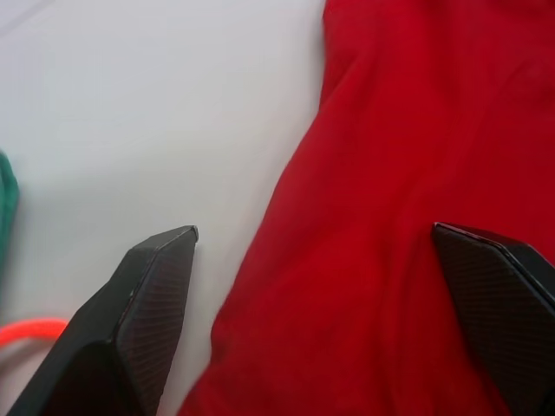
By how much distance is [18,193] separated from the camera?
0.385 ft

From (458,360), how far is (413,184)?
0.048m

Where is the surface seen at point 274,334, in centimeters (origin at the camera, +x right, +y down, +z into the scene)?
(-0.1, 2.8, 7.6)

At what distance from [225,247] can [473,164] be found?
0.082 m

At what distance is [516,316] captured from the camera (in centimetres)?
6.5

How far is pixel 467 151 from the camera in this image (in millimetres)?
107

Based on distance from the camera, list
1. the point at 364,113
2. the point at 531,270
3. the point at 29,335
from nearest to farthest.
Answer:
the point at 531,270 < the point at 29,335 < the point at 364,113

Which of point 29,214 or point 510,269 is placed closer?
point 510,269

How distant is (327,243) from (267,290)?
21 millimetres

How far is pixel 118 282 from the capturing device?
0.211 feet

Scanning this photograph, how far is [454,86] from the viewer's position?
119mm

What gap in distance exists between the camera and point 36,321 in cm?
9.0

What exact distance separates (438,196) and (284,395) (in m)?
0.069

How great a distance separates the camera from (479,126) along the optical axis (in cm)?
11.1

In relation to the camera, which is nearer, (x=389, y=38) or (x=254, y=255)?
(x=254, y=255)

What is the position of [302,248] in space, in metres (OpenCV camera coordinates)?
(0.006, 0.011, 0.088)

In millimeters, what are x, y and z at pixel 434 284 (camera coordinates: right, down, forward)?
(41, 20, 89)

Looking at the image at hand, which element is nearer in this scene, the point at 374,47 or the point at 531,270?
the point at 531,270

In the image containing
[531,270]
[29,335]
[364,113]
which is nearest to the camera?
[531,270]

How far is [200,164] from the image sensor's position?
12.6cm

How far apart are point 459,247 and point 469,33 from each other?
9.5 cm

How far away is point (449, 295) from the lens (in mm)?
88
